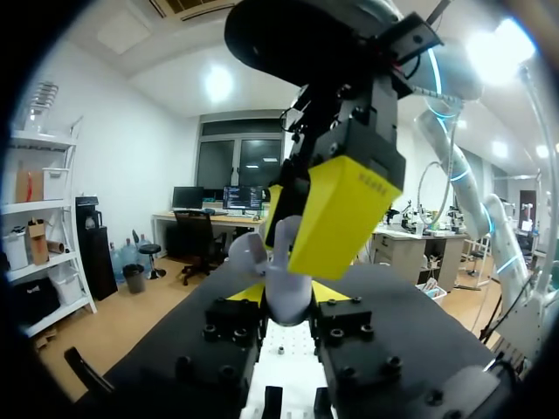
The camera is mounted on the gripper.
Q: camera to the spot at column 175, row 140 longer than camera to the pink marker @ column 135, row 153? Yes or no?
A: no pink marker in this image
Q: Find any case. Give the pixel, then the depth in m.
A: column 288, row 293, 0.08 meters
